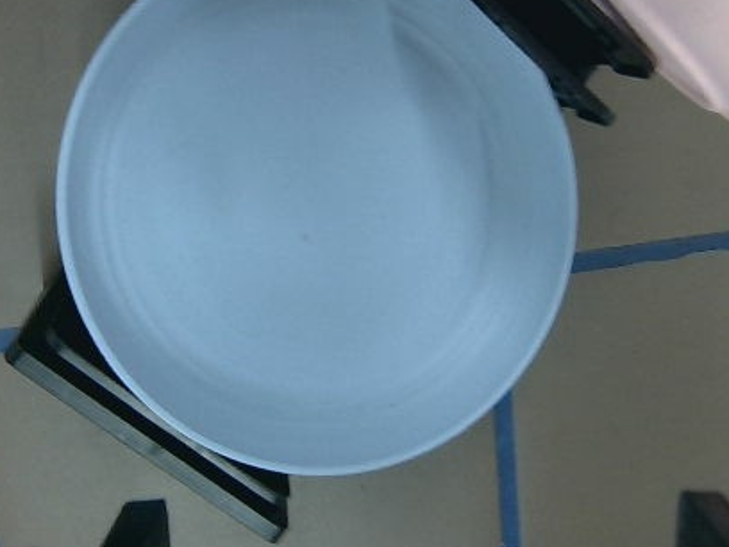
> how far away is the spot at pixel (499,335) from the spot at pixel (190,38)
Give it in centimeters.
About 17.0 cm
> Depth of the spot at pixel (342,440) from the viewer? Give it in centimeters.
About 32.7 cm
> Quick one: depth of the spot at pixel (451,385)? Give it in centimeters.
About 34.2 cm
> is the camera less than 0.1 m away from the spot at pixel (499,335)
No
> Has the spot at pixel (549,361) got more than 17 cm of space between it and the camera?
Yes
